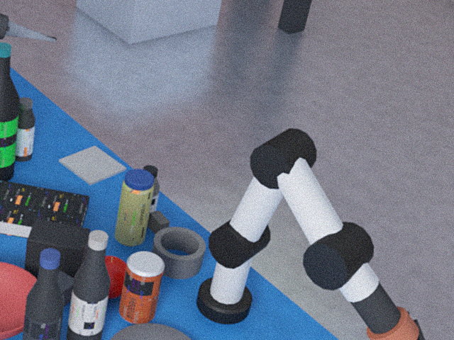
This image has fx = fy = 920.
the box located at x=58, y=240 camera distance	1.66 meters
the bottle located at x=90, y=292 camera distance	1.50 meters
the jar located at x=134, y=207 camera distance	1.77 meters
point x=217, y=256 camera distance	1.64 meters
